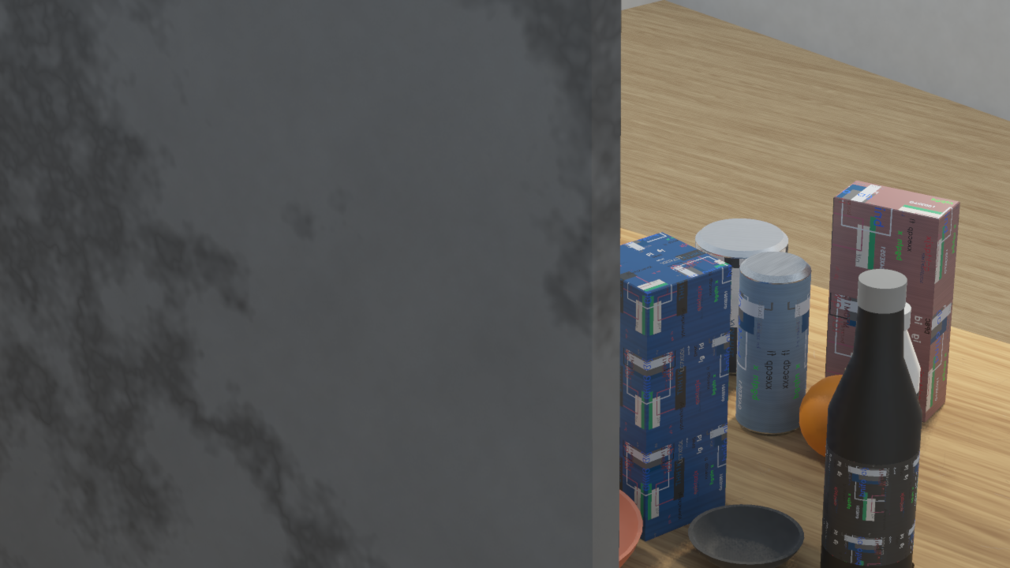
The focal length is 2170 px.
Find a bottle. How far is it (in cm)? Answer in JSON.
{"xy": [873, 439], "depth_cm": 136.7}
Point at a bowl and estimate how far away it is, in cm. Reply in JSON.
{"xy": [746, 536], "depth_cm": 150.9}
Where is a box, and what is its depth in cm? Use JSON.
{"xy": [907, 249], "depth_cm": 161.8}
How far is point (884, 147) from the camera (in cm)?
432.1
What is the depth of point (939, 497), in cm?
156.2
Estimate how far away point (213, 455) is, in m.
1.151
